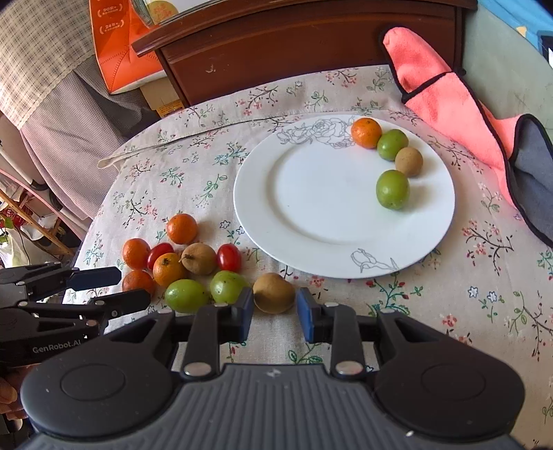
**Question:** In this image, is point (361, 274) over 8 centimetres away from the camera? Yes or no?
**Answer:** yes

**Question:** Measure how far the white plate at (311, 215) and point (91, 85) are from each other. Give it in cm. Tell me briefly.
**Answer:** About 54 centimetres, straight-line.

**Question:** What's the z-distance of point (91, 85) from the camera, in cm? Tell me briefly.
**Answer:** Roughly 38 centimetres.

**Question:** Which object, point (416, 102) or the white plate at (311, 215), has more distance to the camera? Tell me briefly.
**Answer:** Probably point (416, 102).

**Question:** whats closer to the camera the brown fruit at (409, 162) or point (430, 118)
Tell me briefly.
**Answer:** The brown fruit at (409, 162) is in front.

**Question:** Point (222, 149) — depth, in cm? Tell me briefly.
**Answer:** Depth: 31 centimetres.

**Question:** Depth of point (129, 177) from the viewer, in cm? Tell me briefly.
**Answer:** The depth is 35 centimetres.

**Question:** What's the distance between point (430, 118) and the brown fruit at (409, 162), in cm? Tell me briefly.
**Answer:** It comes to 13 centimetres.

